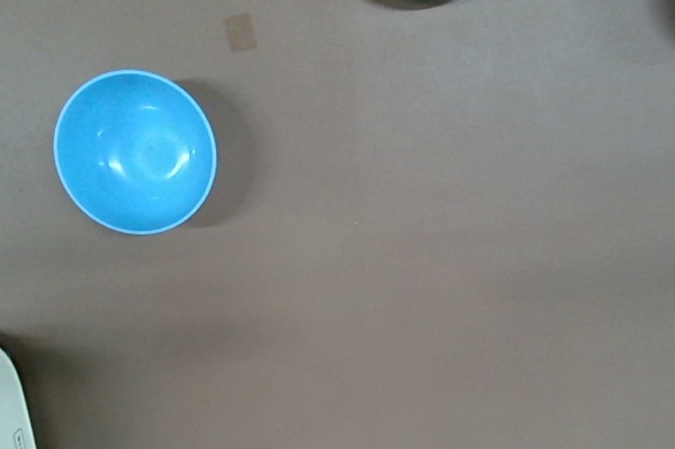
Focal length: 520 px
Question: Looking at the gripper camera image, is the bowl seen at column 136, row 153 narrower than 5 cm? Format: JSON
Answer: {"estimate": false}

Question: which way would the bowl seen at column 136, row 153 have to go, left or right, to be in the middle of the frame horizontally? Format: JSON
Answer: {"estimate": "right"}

